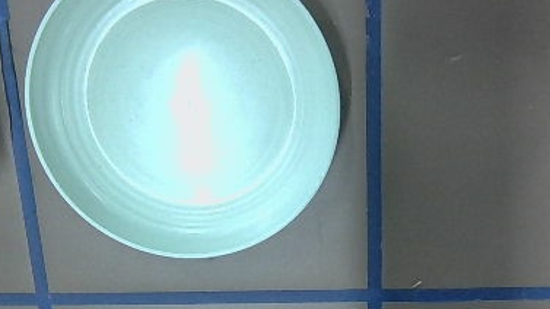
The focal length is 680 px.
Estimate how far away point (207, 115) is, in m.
0.441
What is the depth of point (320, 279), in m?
0.475
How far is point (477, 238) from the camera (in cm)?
45.9
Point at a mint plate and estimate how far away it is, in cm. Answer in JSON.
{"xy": [48, 112], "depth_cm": 43.5}
